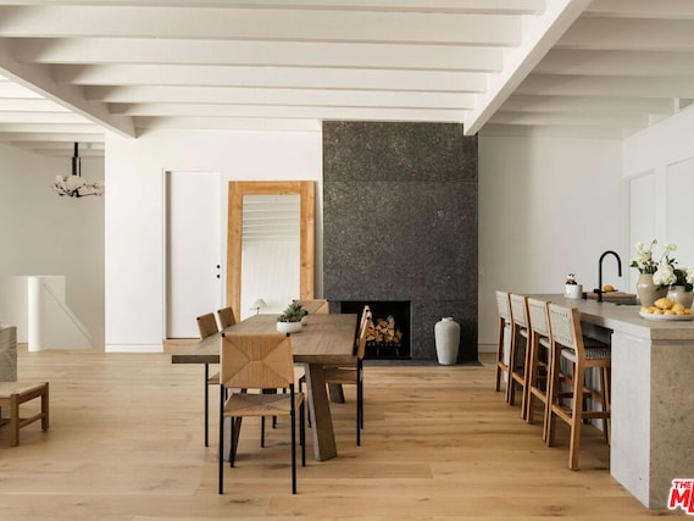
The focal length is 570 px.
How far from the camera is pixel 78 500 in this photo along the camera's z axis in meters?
2.87

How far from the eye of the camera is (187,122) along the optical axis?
710 centimetres

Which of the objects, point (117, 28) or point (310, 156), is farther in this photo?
point (310, 156)

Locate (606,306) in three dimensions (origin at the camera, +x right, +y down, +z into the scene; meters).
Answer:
(1.80, 0.32, 3.96)

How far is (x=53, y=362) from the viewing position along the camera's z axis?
659 centimetres

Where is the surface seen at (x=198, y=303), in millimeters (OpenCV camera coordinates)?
(-1955, 561, 7411)

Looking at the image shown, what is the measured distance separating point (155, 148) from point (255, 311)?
2494 mm

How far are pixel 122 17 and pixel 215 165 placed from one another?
3.28 metres

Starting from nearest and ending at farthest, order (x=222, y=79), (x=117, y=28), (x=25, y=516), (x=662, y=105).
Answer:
1. (x=25, y=516)
2. (x=117, y=28)
3. (x=222, y=79)
4. (x=662, y=105)

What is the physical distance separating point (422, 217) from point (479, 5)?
3.27m

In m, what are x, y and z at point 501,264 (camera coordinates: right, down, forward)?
(2.02, 0.05, 7.44)

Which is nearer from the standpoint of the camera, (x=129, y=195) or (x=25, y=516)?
(x=25, y=516)

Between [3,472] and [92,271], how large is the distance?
262 inches

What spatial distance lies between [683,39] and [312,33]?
2.80 metres

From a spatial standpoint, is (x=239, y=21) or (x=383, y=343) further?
(x=383, y=343)

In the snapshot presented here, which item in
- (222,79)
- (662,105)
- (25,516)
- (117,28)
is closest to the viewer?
(25,516)

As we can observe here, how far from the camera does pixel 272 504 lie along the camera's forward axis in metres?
2.84

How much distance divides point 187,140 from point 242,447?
4.76 m

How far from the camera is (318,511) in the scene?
9.05ft

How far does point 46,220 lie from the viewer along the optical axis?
9.05 meters

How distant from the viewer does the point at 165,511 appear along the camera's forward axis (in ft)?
9.02

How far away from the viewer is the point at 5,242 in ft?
27.5

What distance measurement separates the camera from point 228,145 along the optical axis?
23.9 feet
